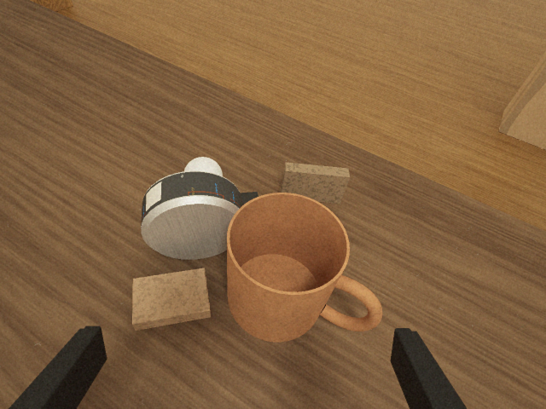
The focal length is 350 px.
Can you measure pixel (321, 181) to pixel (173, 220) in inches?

about 6 in

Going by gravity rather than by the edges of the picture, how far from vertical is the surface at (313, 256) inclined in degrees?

about 1 degree

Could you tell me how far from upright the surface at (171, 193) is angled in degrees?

about 69 degrees

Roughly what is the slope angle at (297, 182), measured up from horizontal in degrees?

about 90 degrees

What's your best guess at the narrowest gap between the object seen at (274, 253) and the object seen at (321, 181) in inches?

about 3 in

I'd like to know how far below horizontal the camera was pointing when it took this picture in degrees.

about 49 degrees

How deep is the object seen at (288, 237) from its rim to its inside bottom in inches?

about 3 in

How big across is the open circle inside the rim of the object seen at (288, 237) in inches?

about 3 in

